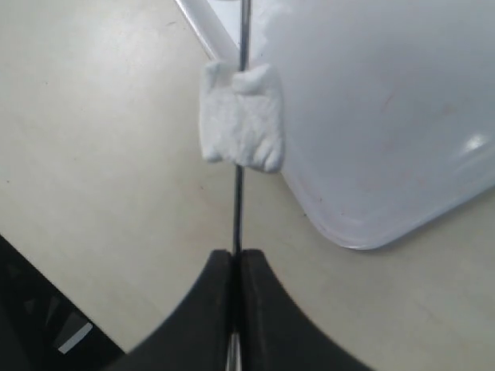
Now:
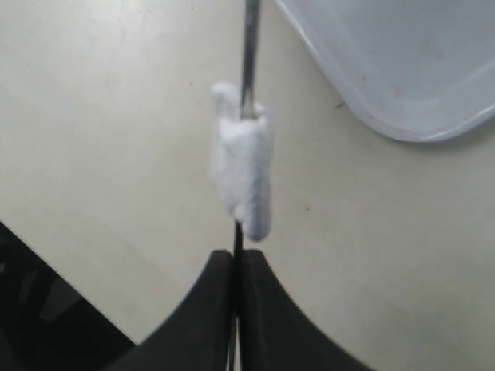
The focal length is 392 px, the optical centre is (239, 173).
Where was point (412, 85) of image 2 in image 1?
[351, 208]
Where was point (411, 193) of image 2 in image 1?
[351, 283]
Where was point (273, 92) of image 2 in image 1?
[256, 201]
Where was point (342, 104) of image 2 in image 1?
[304, 215]
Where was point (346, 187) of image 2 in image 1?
[306, 276]
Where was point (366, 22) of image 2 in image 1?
[321, 160]
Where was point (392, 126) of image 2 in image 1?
[338, 236]
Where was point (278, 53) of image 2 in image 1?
[260, 173]
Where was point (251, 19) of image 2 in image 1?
hidden
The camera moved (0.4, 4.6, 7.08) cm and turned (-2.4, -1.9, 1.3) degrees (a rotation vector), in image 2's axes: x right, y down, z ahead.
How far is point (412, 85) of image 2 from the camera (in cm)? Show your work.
Match in image 1: (351, 208)
Lens distortion: small
Corrected for the turn = (351, 208) rotated by (2.4, 1.9, -1.3) degrees = (365, 189)
Disparity in y = 189 − 85 = 104 px
Pixels from centre = 189 − 173 = 16 px
Depth = (focal length × move down − pixels from centre × move ahead) ÷ disparity = (392 × 4.6 − 16 × 7.08) ÷ 104 = (1803.2 − 113.28) ÷ 104 = 1689.92 ÷ 104 = 16.2 cm
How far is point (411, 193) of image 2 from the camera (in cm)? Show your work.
Match in image 1: (351, 283)
Lens distortion: small
Corrected for the turn = (351, 283) rotated by (2.4, 1.9, -1.3) degrees = (366, 264)
Disparity in y = 264 − 193 = 71 px
Pixels from centre = 264 − 173 = 91 px
Depth = (focal length × move down − pixels from centre × move ahead) ÷ disparity = (392 × 4.6 − 91 × 7.08) ÷ 71 = (1803.2 − 644.28) ÷ 71 = 1158.92 ÷ 71 = 16.3 cm
